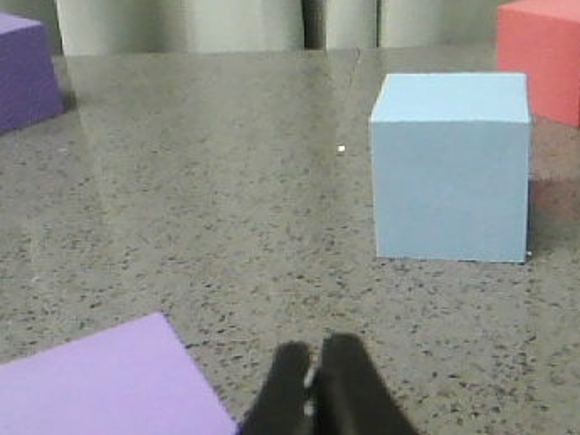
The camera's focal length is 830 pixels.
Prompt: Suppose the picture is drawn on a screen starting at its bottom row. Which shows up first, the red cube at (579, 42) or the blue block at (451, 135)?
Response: the blue block

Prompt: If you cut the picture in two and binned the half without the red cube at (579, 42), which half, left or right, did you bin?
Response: left

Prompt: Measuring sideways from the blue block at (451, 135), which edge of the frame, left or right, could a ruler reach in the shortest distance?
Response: right

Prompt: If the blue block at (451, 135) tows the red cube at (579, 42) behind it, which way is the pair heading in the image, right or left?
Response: left

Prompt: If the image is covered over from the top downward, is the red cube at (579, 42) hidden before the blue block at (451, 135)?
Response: yes

